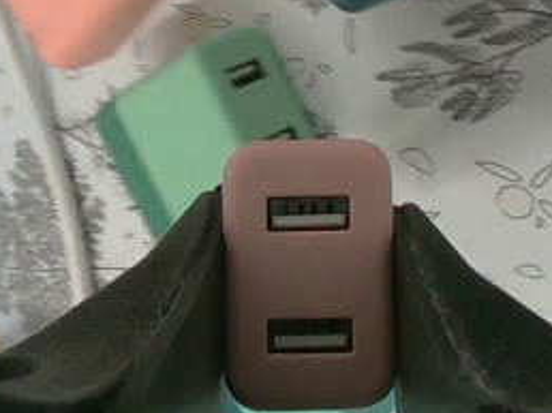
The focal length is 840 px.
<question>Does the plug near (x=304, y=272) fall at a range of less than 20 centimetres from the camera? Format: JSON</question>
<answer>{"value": true}</answer>
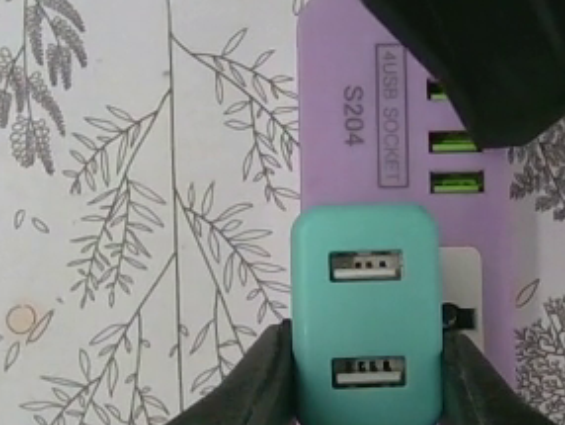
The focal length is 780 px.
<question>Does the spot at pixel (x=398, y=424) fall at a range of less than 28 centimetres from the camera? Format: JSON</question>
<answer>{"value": true}</answer>
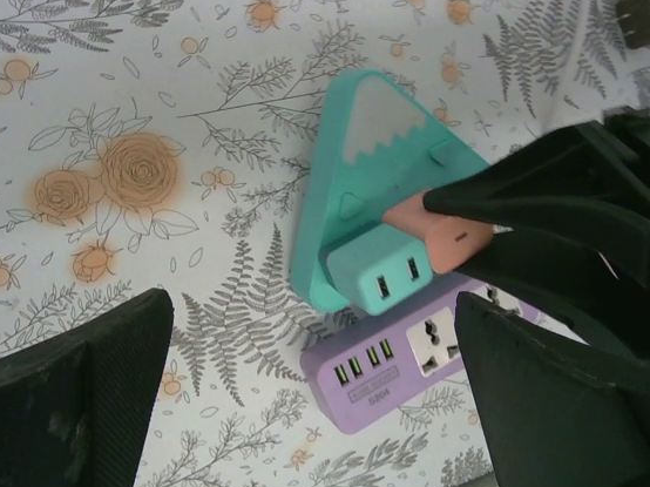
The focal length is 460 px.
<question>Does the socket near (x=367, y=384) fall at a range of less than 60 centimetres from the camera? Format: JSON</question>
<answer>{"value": true}</answer>
